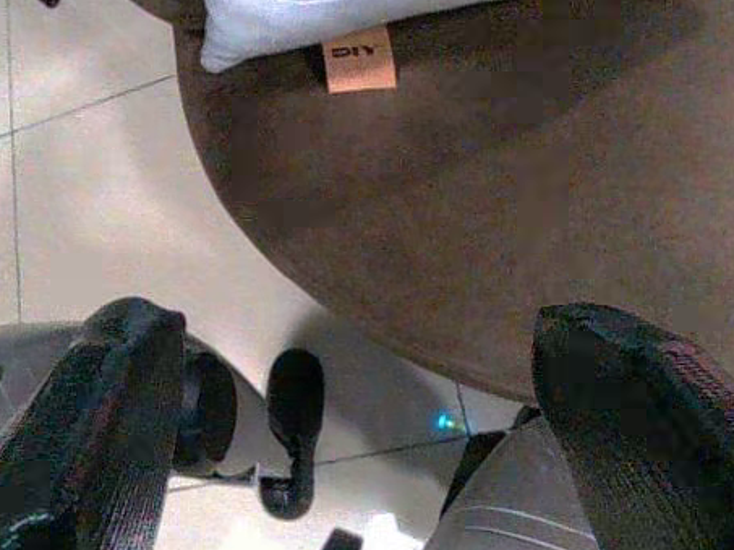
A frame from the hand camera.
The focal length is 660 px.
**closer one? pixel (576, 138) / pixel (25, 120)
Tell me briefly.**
Pixel (576, 138) sits closer.

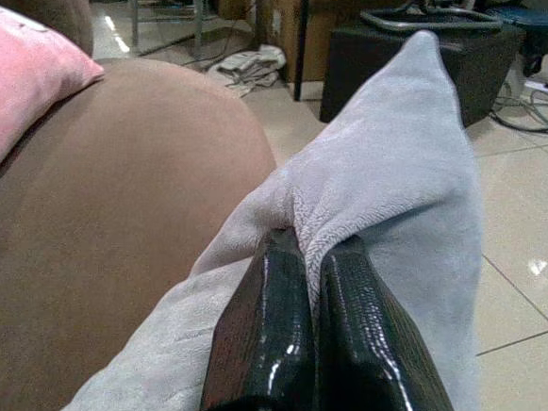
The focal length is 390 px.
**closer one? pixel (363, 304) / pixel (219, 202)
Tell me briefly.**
Pixel (363, 304) sits closer.

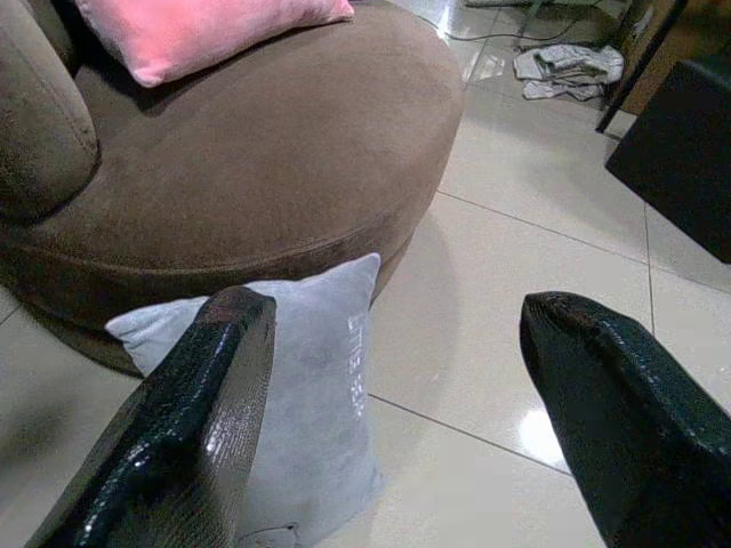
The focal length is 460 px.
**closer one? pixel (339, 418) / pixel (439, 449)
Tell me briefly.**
Pixel (339, 418) sits closer.

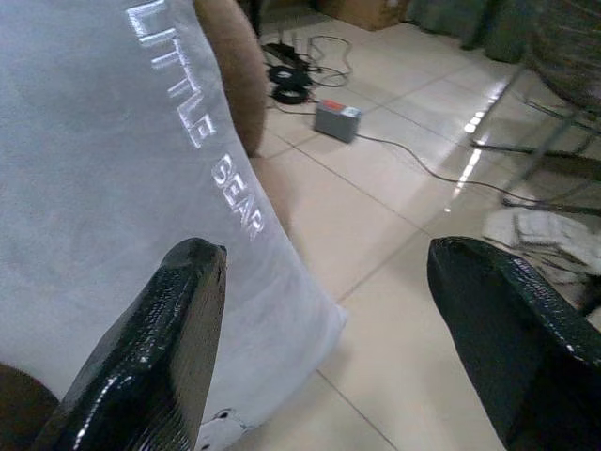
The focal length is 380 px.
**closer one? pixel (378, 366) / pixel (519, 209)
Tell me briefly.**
Pixel (378, 366) sits closer.

